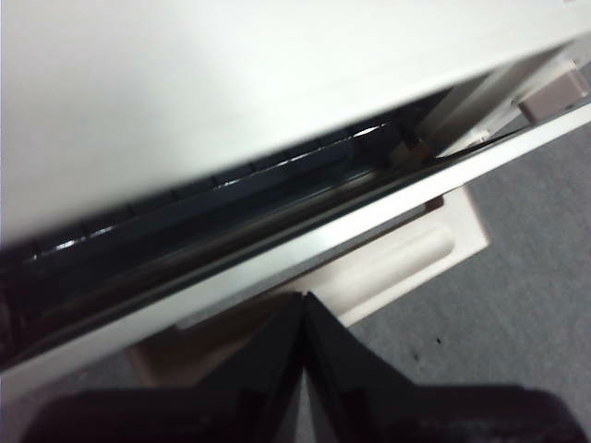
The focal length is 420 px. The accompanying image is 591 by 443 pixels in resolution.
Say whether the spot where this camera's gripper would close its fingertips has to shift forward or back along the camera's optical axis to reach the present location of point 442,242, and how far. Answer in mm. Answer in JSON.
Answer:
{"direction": "forward", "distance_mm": 21}

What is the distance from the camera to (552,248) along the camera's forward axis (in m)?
0.390

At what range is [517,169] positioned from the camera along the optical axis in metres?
0.408

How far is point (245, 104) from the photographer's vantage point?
0.112 m

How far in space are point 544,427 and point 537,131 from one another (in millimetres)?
118

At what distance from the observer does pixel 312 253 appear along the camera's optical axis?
116 mm

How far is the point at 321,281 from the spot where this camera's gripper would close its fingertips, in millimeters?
14

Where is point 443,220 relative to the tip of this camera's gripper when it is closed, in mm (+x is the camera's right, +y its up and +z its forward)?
(48, 30, 22)

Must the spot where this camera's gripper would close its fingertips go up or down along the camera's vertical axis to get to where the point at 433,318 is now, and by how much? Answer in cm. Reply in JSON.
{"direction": "down", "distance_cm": 4.9}

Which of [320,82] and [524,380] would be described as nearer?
[320,82]

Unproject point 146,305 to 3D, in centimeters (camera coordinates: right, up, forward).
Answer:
(-3.9, -2.1, 10.6)

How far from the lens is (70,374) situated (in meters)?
0.103

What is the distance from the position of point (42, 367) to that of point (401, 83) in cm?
12.2

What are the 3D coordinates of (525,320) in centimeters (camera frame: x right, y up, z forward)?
(19.1, -8.5, 36.1)

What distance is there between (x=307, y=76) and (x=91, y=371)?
10.02 inches

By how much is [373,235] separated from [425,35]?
0.065 meters

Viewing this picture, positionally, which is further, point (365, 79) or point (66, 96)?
point (365, 79)

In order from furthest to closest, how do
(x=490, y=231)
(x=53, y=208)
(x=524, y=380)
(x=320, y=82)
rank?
(x=490, y=231) > (x=524, y=380) > (x=320, y=82) > (x=53, y=208)

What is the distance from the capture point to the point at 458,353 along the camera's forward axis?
0.339 metres

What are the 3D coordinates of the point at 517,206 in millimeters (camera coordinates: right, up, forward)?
(202, 15, 395)

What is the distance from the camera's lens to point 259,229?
203mm

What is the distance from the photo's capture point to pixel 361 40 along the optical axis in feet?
0.404

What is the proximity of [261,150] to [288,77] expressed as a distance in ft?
0.072

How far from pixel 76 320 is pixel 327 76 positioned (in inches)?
4.46

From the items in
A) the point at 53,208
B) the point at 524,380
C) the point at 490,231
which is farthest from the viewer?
the point at 490,231

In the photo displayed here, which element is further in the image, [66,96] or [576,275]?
[576,275]

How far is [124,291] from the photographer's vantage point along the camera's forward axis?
186 mm
